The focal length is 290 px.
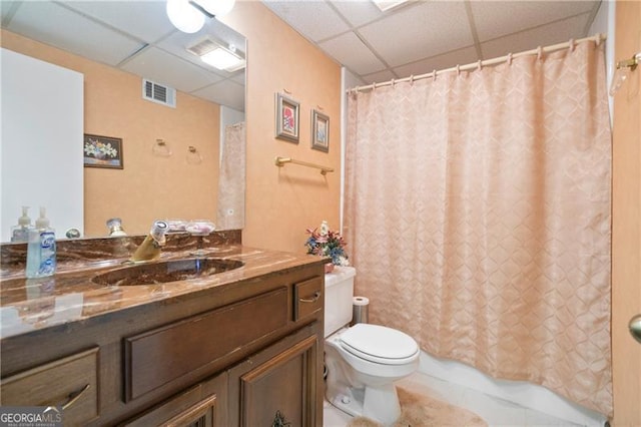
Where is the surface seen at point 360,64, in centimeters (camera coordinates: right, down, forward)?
(31, -115, 221)

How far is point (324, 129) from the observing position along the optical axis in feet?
6.83

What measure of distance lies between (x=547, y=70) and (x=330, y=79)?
4.39 feet

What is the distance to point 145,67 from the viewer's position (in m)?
1.14

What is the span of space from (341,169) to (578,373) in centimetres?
188

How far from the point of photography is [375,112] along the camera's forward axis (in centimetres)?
217

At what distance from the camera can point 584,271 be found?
1.51m

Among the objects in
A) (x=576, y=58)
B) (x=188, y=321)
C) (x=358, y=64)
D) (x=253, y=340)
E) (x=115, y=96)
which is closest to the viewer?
(x=188, y=321)

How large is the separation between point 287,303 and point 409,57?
196cm

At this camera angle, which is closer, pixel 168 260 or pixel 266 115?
pixel 168 260

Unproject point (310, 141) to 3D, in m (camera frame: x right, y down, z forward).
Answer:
(-0.07, -0.49, 1.97)

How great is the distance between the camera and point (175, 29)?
1.23 m

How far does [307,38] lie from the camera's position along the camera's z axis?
74.7 inches

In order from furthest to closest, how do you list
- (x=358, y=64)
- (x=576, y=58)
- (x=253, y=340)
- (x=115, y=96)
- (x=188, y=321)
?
(x=358, y=64) > (x=576, y=58) > (x=115, y=96) > (x=253, y=340) > (x=188, y=321)

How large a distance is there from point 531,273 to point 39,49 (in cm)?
238

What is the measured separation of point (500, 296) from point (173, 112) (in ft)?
6.58

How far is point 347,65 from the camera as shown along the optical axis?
225 centimetres

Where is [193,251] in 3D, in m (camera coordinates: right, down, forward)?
(-0.56, 0.17, 1.27)

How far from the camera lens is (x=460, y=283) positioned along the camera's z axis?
1.85 m

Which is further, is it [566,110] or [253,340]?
[566,110]

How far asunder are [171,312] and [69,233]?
622 millimetres

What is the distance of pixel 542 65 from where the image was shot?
1.64 m

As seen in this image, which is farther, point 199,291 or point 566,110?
point 566,110
